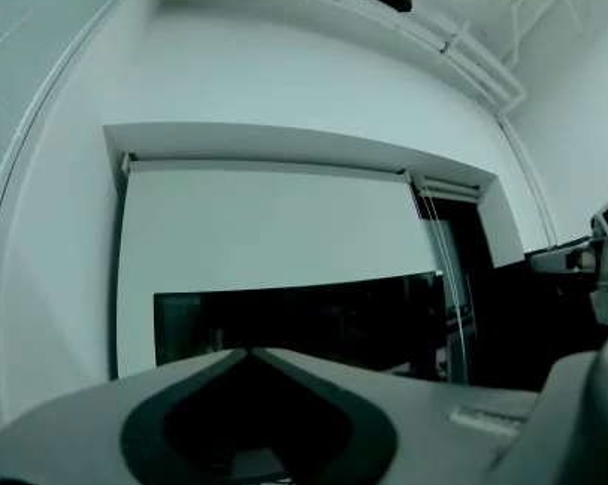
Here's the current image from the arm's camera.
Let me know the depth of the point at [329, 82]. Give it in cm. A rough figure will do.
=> 94 centimeters
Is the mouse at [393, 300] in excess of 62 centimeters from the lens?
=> The camera can't see the mouse from here.
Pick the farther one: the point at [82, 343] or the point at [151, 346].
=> the point at [151, 346]
